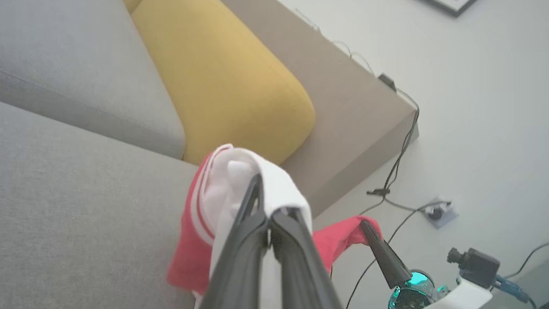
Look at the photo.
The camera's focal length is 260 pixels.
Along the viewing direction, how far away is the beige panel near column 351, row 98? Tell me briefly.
The beige panel near column 351, row 98 appears at a camera distance of 94.5 cm.

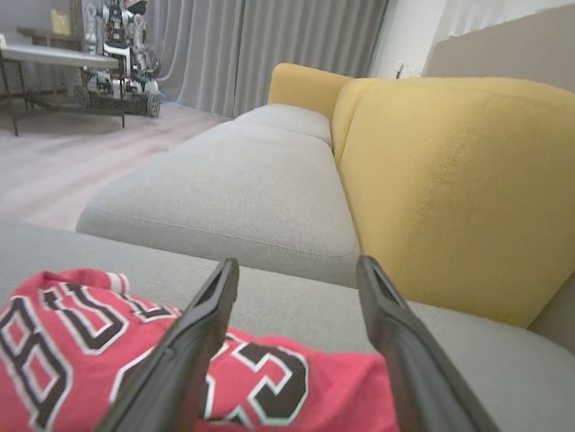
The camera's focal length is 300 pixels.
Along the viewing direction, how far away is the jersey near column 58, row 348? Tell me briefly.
The jersey near column 58, row 348 appears at a camera distance of 13.8 cm.

